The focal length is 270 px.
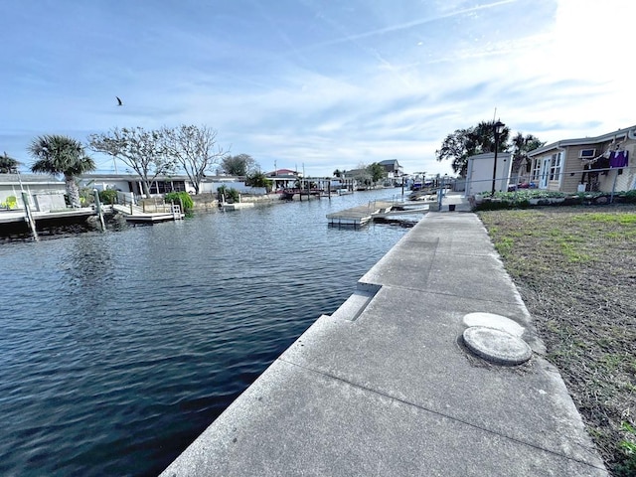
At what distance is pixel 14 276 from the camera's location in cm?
859

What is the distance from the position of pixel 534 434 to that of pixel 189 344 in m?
4.65

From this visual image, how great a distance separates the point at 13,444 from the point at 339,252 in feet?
28.4

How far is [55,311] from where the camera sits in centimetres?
598

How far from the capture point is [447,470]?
153cm

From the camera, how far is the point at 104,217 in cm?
2428

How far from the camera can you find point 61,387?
3.76 m

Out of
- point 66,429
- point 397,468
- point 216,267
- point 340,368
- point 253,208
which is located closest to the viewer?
point 397,468

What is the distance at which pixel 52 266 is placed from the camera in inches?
382

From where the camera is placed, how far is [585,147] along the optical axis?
577 inches

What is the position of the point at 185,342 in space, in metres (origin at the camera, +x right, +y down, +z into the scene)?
(-2.31, 1.81, 4.66)

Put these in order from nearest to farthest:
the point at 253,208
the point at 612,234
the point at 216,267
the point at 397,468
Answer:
the point at 397,468, the point at 612,234, the point at 216,267, the point at 253,208

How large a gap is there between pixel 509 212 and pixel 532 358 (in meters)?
11.7

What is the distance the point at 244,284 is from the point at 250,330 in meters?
2.50

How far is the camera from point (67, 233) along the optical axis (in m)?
18.0

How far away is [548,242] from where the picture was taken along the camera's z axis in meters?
6.27

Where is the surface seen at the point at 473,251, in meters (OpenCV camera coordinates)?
(3.63, 0.31, 6.24)

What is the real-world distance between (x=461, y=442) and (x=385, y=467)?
0.55 meters

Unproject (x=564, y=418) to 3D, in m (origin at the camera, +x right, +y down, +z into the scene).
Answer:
(1.70, 1.24, 1.84)

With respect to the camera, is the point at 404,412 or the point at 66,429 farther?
the point at 66,429

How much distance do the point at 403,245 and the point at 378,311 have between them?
415 centimetres

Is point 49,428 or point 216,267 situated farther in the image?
point 216,267

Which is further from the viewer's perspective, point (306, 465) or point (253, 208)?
point (253, 208)
